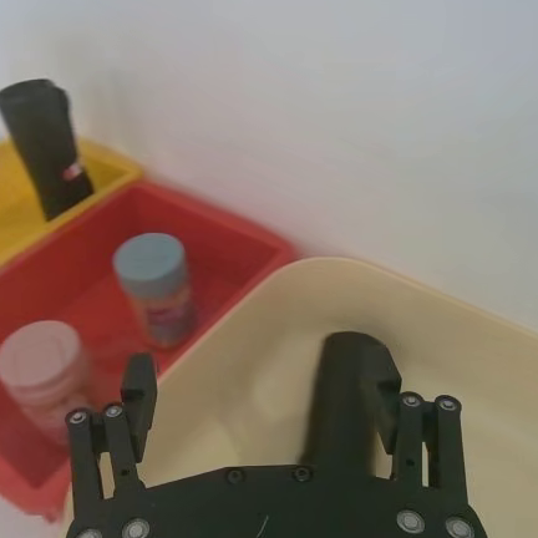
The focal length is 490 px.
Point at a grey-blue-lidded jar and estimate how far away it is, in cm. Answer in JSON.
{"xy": [150, 263], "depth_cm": 33.7}
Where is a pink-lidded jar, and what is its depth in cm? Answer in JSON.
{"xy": [41, 365], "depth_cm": 28.1}
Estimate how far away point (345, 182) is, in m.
0.338
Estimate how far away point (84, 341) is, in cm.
39.5
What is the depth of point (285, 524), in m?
0.103
